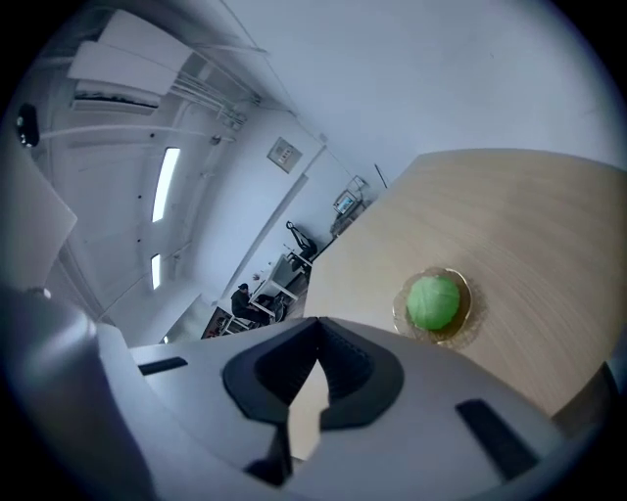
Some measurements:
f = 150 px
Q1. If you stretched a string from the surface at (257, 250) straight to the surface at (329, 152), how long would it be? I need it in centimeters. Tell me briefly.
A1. Close to 274cm.

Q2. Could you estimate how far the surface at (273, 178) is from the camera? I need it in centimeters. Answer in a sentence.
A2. I'd say 272cm.

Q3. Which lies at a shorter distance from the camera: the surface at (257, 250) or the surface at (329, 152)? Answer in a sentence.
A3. The surface at (329, 152) is nearer.

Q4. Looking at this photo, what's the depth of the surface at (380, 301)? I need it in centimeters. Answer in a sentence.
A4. The surface at (380, 301) sits about 37cm away.

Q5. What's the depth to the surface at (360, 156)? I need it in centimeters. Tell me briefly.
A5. Estimated at 173cm.

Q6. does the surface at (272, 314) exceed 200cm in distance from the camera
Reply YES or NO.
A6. YES

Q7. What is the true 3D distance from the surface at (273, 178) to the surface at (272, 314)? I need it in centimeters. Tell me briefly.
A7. Roughly 309cm in a straight line.

